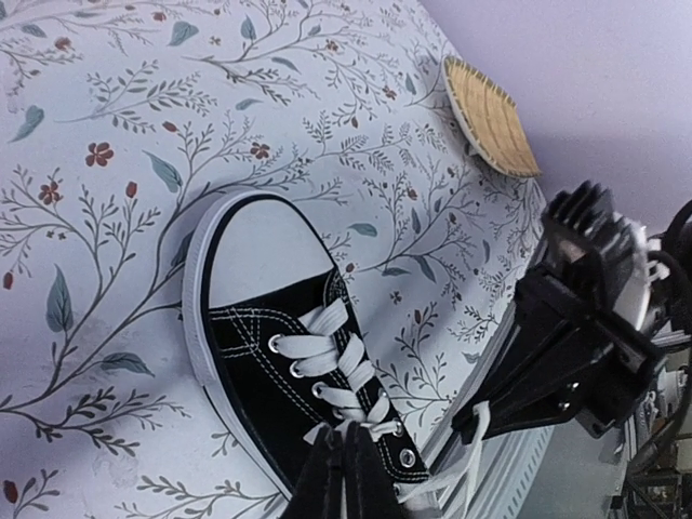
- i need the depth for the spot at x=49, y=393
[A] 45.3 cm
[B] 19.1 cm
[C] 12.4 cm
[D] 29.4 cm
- [C]
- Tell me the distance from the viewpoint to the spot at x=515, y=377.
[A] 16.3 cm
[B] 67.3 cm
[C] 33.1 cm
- [A]
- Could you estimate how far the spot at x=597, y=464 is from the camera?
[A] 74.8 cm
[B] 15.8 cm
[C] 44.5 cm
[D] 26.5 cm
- [C]
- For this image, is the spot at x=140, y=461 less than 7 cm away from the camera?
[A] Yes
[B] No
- [B]
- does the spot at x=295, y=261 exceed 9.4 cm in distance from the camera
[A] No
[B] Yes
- [B]
